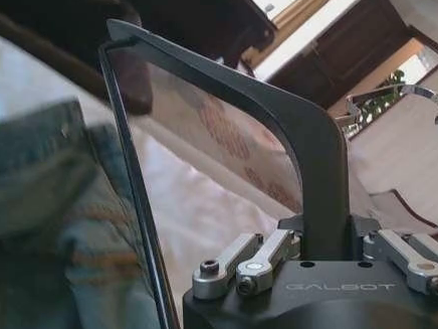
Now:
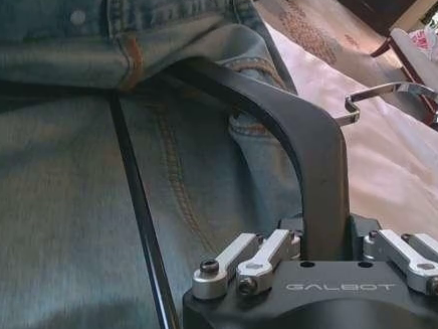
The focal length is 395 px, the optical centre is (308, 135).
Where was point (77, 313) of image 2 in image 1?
out of view
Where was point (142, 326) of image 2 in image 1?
out of view
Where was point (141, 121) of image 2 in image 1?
out of view
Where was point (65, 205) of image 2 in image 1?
out of view
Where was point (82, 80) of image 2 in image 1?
out of view
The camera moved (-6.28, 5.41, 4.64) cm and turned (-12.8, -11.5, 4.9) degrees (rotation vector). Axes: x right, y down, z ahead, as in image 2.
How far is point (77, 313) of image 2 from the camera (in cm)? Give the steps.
Match in image 1: out of view, so can't triangulate
Depth by eye ≈ 19.2 cm
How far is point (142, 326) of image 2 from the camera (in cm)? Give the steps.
Match in image 1: out of view, so can't triangulate
Depth by eye ≈ 20.4 cm
